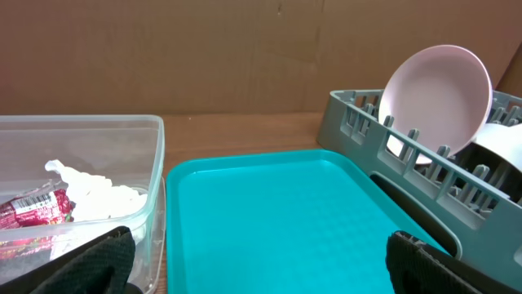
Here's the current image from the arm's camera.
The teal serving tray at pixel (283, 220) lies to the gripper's right.
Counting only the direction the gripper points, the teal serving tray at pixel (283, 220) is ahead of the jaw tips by 18.9 cm.
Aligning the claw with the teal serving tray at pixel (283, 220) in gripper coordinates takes 2.7 cm to the right and 15.7 cm down.
